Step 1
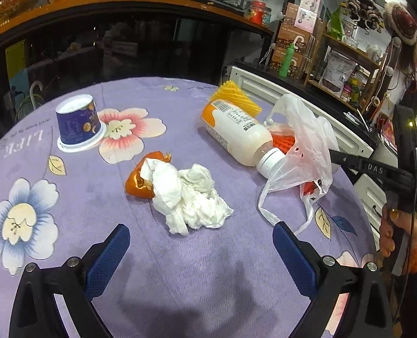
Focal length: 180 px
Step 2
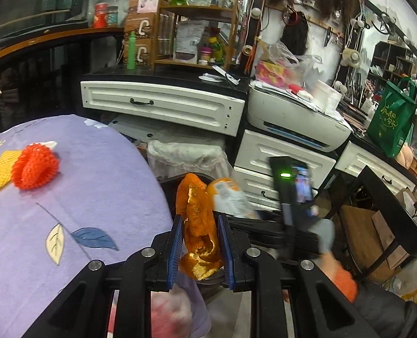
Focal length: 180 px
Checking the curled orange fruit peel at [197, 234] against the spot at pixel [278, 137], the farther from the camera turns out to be the spot at pixel [278, 137].
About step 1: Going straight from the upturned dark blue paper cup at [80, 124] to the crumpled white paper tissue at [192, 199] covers 192 millimeters.
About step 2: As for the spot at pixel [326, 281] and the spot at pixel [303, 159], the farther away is the spot at pixel [303, 159].
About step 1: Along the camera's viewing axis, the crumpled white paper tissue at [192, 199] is 159 millimeters out.
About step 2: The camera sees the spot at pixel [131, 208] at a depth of 192 millimeters.
